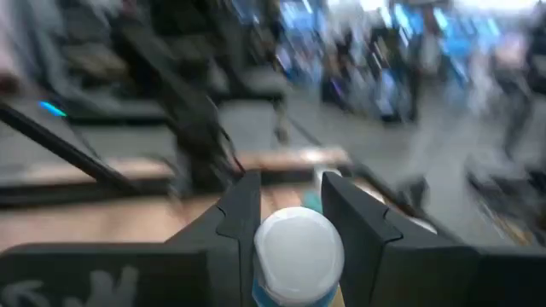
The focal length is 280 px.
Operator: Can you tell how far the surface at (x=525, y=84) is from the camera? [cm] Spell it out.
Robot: two hundred twenty-three centimetres
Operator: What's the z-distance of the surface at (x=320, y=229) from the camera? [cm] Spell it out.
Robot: eight centimetres
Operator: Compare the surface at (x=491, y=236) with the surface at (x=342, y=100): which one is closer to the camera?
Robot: the surface at (x=491, y=236)
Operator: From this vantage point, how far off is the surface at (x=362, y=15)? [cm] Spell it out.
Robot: four hundred twenty-one centimetres
